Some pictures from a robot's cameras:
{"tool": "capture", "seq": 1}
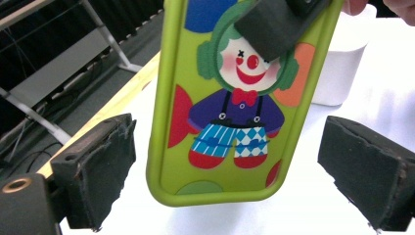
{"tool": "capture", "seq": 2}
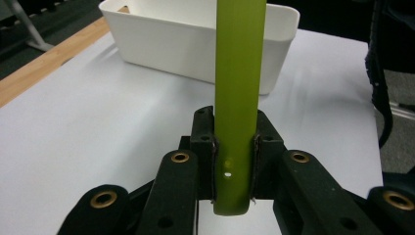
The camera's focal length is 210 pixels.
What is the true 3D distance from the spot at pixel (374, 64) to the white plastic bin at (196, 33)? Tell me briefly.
Around 22.7 centimetres.

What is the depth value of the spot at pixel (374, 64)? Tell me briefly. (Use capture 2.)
Depth: 26.3 centimetres.

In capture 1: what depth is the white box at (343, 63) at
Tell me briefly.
About 22.7 centimetres from the camera.

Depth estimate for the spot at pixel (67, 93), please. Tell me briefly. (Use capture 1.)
About 190.8 centimetres.

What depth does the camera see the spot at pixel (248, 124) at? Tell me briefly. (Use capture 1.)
About 9.1 centimetres from the camera.

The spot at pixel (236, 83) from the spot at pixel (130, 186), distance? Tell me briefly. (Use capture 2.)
Roughly 20.0 centimetres in a straight line.

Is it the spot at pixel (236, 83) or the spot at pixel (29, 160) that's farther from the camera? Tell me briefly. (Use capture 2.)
I think the spot at pixel (29, 160).

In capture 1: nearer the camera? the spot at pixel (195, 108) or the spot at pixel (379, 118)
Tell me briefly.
Closer: the spot at pixel (195, 108)

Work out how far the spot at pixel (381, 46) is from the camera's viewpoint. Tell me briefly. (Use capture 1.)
Depth: 33.0 centimetres.

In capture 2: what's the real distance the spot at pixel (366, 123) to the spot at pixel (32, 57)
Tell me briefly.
Around 193.0 centimetres, point to point.

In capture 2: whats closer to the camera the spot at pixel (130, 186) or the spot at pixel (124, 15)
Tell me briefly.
Pretty sure it's the spot at pixel (130, 186).

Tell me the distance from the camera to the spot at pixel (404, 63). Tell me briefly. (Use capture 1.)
About 29.9 centimetres.

